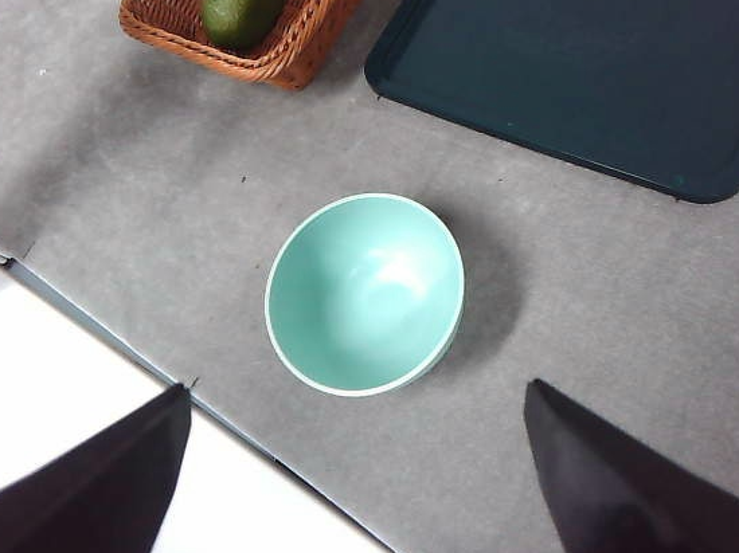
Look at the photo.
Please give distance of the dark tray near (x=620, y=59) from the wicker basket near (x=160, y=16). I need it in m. ~0.374m
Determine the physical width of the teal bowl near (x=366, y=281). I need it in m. ~0.115m
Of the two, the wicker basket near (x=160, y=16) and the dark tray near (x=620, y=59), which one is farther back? the wicker basket
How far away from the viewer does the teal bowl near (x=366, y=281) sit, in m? ~0.398m
